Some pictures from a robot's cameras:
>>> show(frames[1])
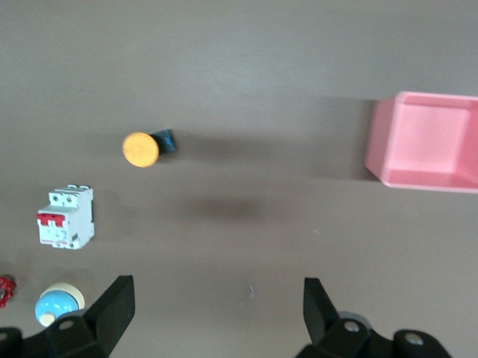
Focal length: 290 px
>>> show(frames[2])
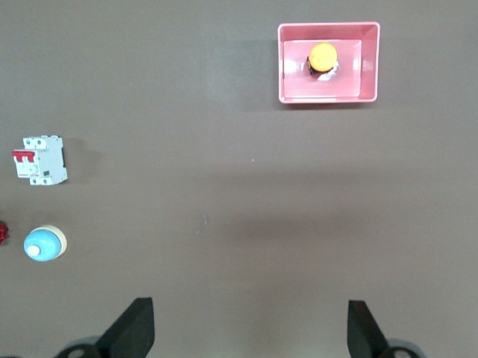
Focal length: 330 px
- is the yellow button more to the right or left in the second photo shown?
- right
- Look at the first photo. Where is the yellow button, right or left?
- left
